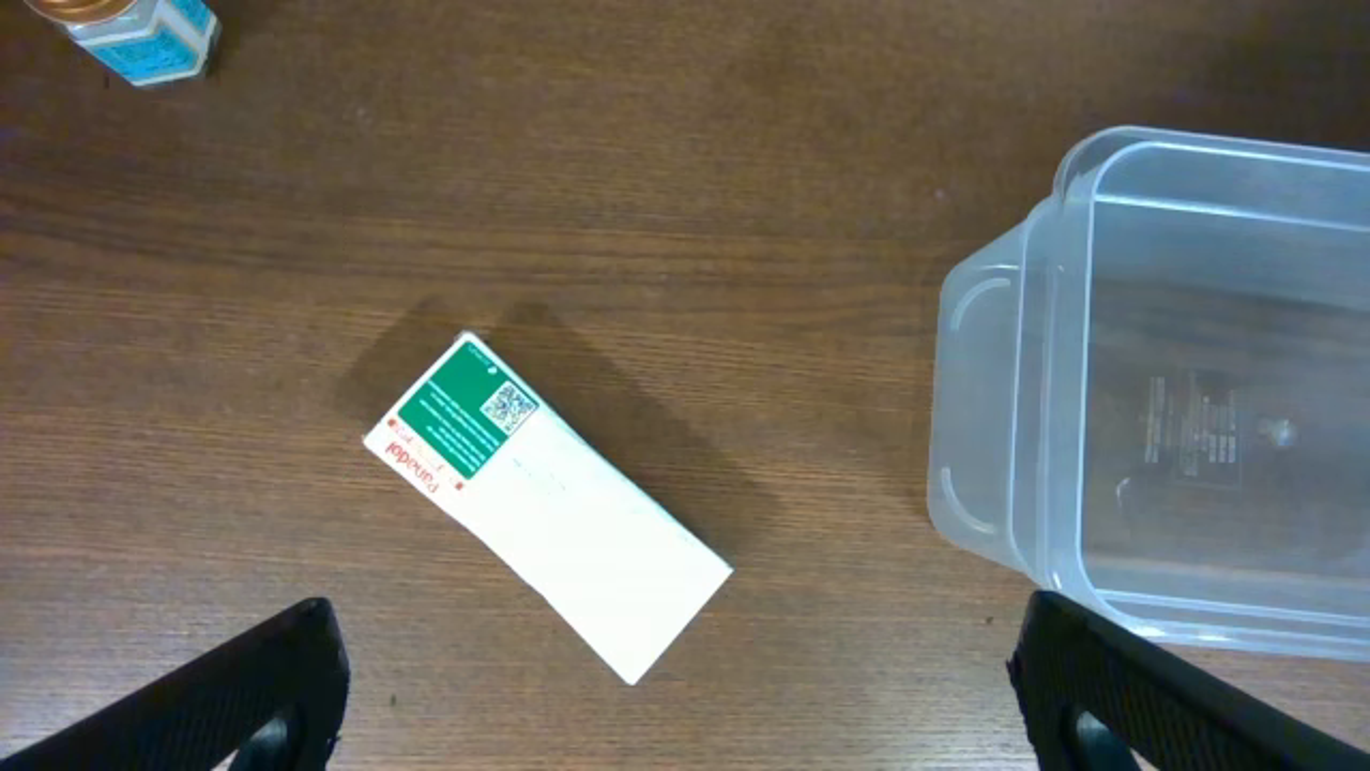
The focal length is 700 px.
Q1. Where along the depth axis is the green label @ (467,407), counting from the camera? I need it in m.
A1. Roughly 0.229 meters.

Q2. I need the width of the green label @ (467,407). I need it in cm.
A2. Close to 3.3 centimeters.

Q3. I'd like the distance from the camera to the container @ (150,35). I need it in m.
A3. Somewhere near 0.232 meters.

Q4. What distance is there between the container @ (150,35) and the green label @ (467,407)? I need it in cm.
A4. 16.6 centimeters or so.

